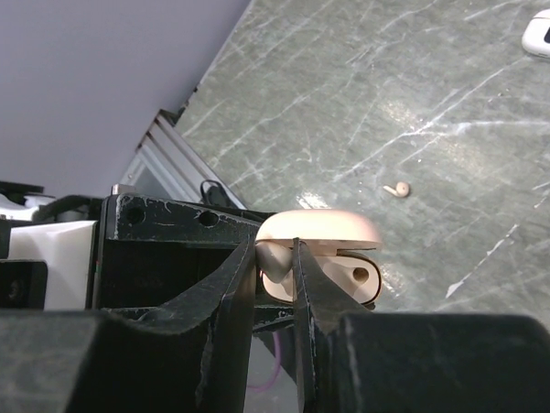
what is distance between the surface at (298, 235) and the surface at (401, 270)
Give it in millimetres.
=> About 321 millimetres
Is the surface at (122, 4) more in the foreground than the surface at (214, 70)?
=> Yes
How far away from the viewer does the surface at (401, 270) sit? Give it in millimetres.
=> About 427 millimetres
Give me the range from the camera to the surface at (105, 225). Give it in millimetres.
=> About 166 millimetres
Can you measure the surface at (105, 225) to the surface at (214, 70)? Give it in millimetres.
=> About 510 millimetres
distance camera the surface at (321, 106)
Give it in millimetres.
=> About 502 millimetres
How far back from the lens is the surface at (298, 235)? Give it in millimetres.
=> About 146 millimetres
